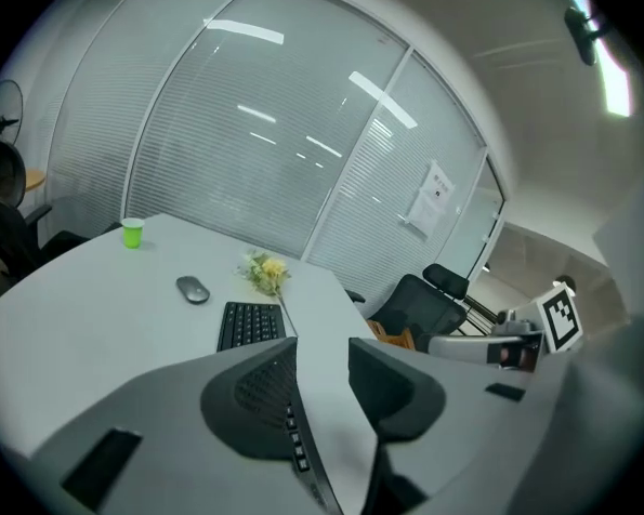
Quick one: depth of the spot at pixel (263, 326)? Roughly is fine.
Maybe 0.33 meters.

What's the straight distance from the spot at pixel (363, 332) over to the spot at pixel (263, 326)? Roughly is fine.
I get 0.35 meters.

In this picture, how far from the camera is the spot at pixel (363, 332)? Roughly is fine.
About 0.53 meters from the camera.

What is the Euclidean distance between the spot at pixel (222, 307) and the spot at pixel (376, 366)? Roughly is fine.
0.40 meters or so.

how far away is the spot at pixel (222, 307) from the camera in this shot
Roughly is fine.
It's about 0.36 meters away.

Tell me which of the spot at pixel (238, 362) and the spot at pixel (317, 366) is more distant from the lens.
The more distant is the spot at pixel (317, 366).

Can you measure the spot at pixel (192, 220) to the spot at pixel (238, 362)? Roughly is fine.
Around 0.91 meters, point to point.

